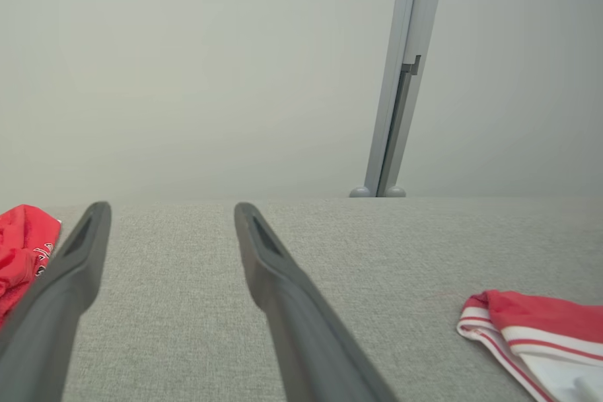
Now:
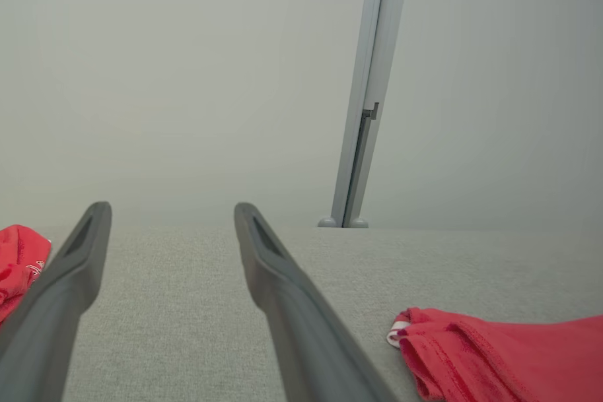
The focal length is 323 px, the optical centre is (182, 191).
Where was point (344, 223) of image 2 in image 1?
[379, 192]
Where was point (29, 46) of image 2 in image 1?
[29, 12]
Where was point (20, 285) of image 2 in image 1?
[24, 272]
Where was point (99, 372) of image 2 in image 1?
[114, 372]
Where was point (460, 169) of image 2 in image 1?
[512, 128]
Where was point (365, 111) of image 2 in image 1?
[405, 65]
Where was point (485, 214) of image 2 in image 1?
[537, 179]
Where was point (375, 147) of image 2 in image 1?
[415, 106]
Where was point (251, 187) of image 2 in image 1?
[276, 156]
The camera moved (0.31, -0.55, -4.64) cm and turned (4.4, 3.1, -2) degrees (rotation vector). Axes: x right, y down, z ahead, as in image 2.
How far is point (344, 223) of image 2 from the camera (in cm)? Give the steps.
Same point in image 1: (379, 192)
Lens distortion: small
With the camera's turn undone = (379, 192) rotated by (-4.4, -3.1, 2) degrees = (356, 223)
Shift in x = 356 − 344 = 12 px
Pixels from centre = 356 − 182 = 174 px
Depth = (focal length × move right − pixels from centre × move ahead) ÷ shift = (323 × 0.31 − 174 × (-4.64)) ÷ 12 = (100.13 − (-807.36)) ÷ 12 = 907.49 ÷ 12 = 75.6 cm
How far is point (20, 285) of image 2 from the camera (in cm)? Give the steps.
Same point in image 1: (24, 272)
Lens distortion: small
With the camera's turn undone = (24, 272) rotated by (-4.4, -3.1, 2) degrees = (-6, 296)
Shift in x = -6 − 20 = -26 px
Pixels from centre = -6 − 182 = -188 px
Depth = (focal length × move right − pixels from centre × move ahead) ÷ shift = (323 × 0.31 − (-188) × (-4.64)) ÷ (-26) = (100.13 − 872.32) ÷ (-26) = -772.19 ÷ (-26) = 29.7 cm
